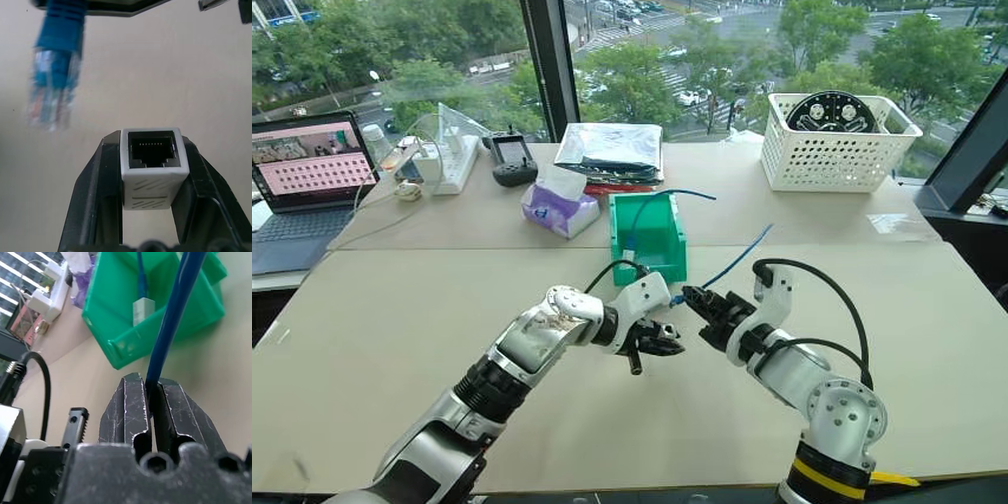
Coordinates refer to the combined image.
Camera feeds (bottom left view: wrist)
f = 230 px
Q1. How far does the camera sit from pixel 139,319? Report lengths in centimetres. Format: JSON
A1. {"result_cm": 25.5}

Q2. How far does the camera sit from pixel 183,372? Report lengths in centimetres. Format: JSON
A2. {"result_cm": 20.6}

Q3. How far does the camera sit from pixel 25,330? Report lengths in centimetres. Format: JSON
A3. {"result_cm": 91.3}

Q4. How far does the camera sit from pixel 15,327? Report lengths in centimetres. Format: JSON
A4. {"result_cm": 91.9}

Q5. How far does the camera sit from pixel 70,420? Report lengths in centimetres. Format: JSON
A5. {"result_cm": 16.7}

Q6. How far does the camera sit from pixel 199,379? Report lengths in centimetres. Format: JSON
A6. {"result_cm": 19.0}

